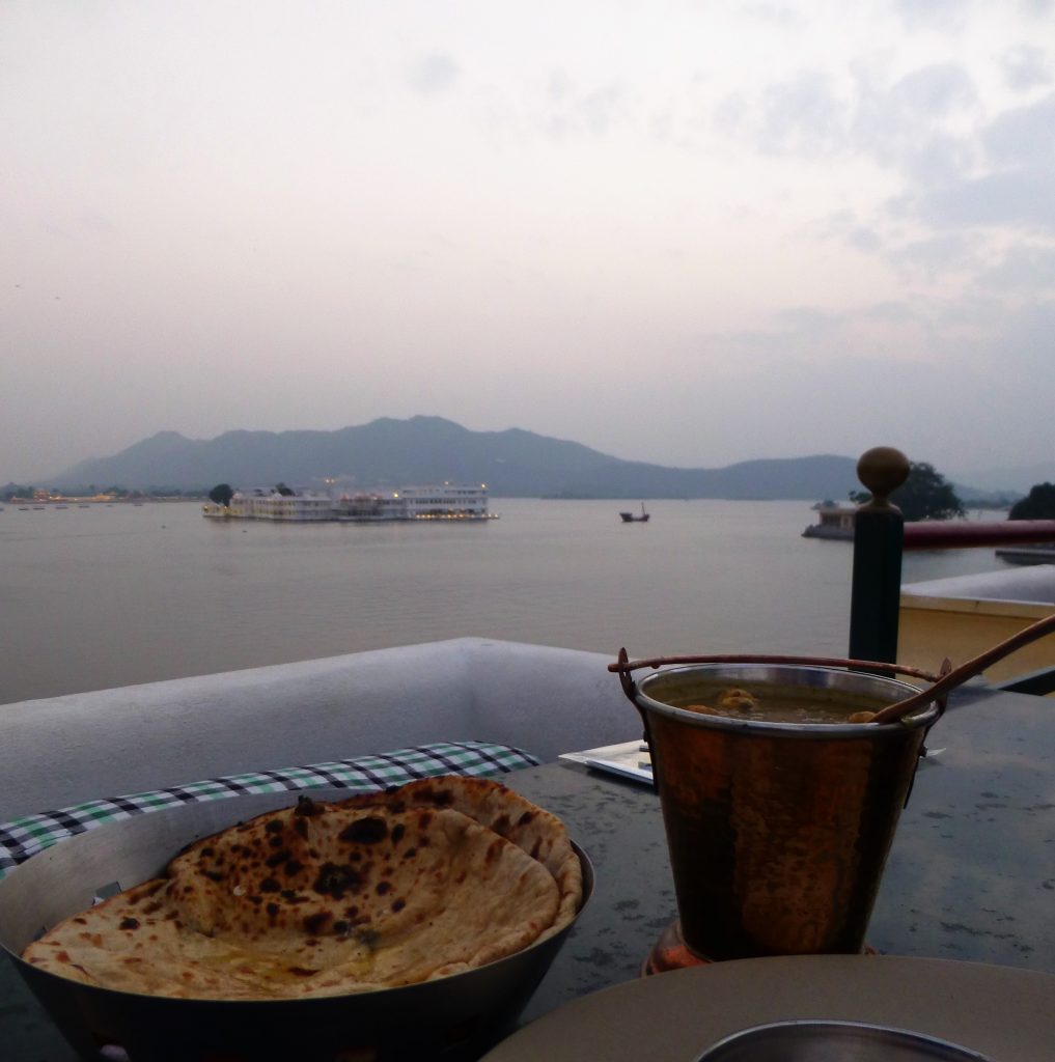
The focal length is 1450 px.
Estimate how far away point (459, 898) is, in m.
0.590
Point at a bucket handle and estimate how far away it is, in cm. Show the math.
Position in the image: (843, 663)
Edges: (608, 666), (949, 666)
Apparent size = 949 - 608 = 341 px
Real size: about 13.8 cm
Depth = focal length * real size / apparent size = 1450 * 13.8 / 341 = 58.7 cm
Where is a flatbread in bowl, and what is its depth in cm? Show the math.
Position in the image: (333, 899)
Edges: (23, 955), (575, 853)
Apparent size = sqrt((575 - 23)^2 + (955 - 853)^2) = 561 px
Real size: about 22.6 cm
Depth = focal length * real size / apparent size = 1450 * 22.6 / 561 = 58.4 cm
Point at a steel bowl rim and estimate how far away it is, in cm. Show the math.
Position in the image: (780, 726)
Edges: (635, 693), (939, 714)
Apparent size = sqrt((939 - 635)^2 + (714 - 693)^2) = 305 px
Real size: about 11.0 cm
Depth = focal length * real size / apparent size = 1450 * 11.0 / 305 = 52.3 cm
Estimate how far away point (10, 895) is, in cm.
54.1
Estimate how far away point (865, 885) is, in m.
0.554
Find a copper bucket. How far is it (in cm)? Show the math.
Position in the image: (777, 803)
Edges: (764, 660), (789, 953)
Apparent size = sqrt((789 - 764)^2 + (953 - 660)^2) = 294 px
Real size: about 11.1 cm
Depth = focal length * real size / apparent size = 1450 * 11.1 / 294 = 54.7 cm
